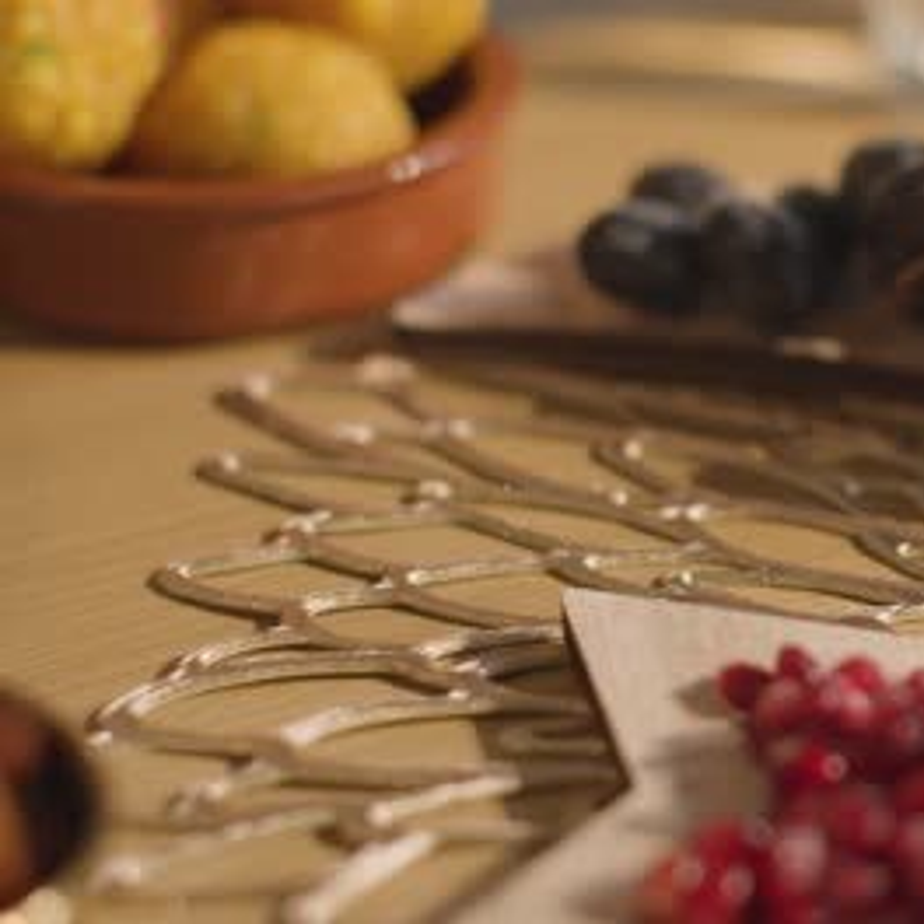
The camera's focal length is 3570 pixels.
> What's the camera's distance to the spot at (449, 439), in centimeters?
55.3 cm, roughly.
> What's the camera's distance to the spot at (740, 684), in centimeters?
46.2 cm, roughly.
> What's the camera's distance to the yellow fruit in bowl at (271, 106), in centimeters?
56.9 cm, roughly.
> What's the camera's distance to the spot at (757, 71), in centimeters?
73.3 cm, roughly.
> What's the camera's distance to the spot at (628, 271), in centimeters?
57.1 cm, roughly.
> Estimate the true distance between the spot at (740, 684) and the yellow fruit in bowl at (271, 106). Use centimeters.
About 15.7 cm, straight-line.
